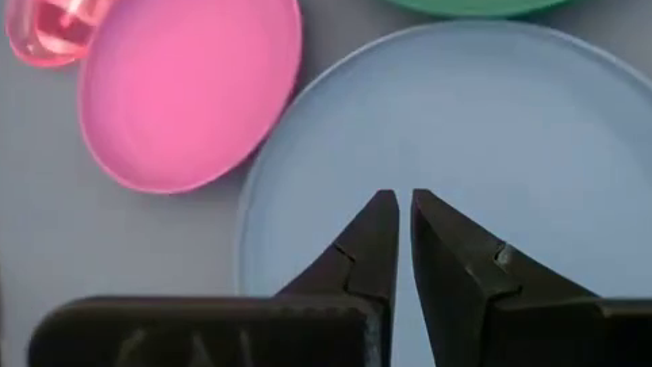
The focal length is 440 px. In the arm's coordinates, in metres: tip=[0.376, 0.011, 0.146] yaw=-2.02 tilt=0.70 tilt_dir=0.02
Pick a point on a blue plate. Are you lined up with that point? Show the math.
Blue plate: pixel (505, 157)
Spot straight below the gripper: (468, 226)
Gap right in the image ≈ 0.022 m
Gap up in the image ≈ 0.037 m
Image right, in the arm's axes = (cos(yaw), sin(yaw)) = (cos(-2.02), sin(-2.02)) = (-0.434, -0.901)
Image up, in the arm's axes = (-sin(yaw), cos(yaw)) = (0.901, -0.434)
Move = gap right · image right + gap up · image up = 0.022 · (-0.434, -0.901) + 0.037 · (0.901, -0.434) = (0.024, -0.036) m
Goal = tip + move = (0.376, 0.011) + (0.024, -0.036) = (0.400, -0.025) m
Length of the move = √(0.024² + (-0.036)²) = 0.043 m
Lined up (within 0.02 m)? 0.043 ≥ 0.02, so no
